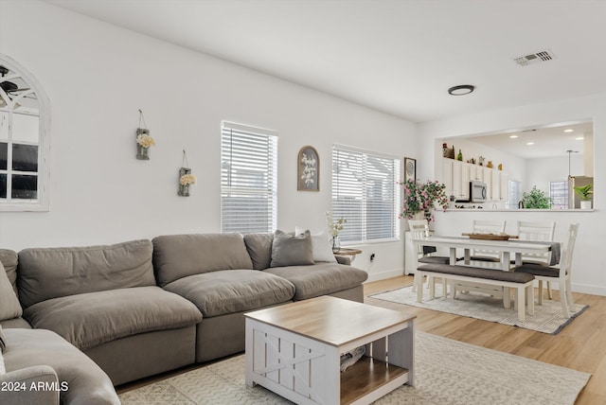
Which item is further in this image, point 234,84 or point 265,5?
point 234,84

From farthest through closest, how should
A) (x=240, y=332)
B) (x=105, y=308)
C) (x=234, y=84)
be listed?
1. (x=234, y=84)
2. (x=240, y=332)
3. (x=105, y=308)

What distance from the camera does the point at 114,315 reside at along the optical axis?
2277 mm

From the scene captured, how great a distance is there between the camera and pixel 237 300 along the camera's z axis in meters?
2.89

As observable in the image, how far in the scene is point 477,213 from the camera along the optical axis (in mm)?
6297

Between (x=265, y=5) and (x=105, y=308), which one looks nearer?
(x=105, y=308)

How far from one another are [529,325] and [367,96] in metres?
3.41

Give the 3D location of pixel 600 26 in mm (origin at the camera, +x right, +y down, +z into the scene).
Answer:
(2548, -1503, 3242)

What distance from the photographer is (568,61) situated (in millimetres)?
3992

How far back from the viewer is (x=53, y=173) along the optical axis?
2.97m

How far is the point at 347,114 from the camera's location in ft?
18.2

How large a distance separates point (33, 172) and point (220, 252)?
1609mm

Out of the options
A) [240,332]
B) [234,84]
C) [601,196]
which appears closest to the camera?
[240,332]

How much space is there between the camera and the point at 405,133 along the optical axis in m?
6.70

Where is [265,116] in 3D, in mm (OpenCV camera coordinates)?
(-441, -1010, 4469)

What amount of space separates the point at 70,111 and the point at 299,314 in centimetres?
244

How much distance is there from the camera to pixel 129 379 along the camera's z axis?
2.36 metres

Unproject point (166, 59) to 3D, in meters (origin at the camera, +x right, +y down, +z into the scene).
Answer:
(-1.32, -1.38, 3.64)

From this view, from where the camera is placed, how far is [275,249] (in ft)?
13.2

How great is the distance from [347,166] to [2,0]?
416 centimetres

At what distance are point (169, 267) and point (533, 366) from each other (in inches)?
114

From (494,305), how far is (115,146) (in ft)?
14.3

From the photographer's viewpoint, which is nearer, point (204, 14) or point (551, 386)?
point (551, 386)
